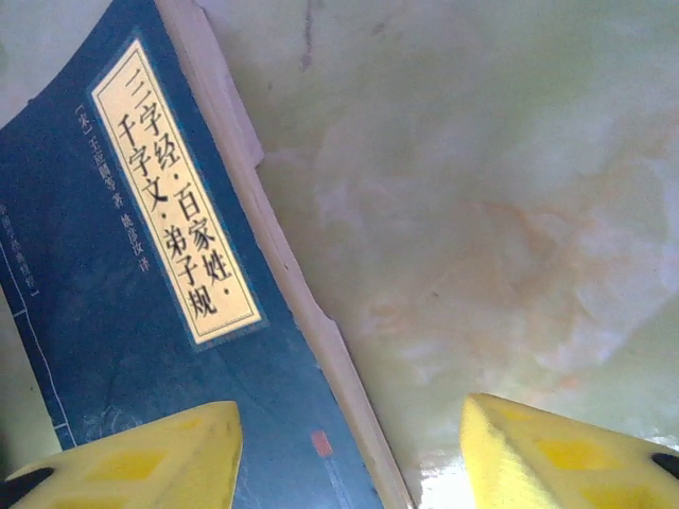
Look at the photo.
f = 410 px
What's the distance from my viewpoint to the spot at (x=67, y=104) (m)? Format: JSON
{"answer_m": 0.14}

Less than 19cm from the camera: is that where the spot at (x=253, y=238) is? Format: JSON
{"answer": true}

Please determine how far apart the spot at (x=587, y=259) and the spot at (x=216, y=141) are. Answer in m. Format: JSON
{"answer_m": 0.11}

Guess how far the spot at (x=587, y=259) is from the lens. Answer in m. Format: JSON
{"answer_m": 0.11}

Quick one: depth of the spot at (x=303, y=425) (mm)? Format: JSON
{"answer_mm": 122}

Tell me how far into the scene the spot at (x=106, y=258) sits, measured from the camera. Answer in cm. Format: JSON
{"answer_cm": 15}

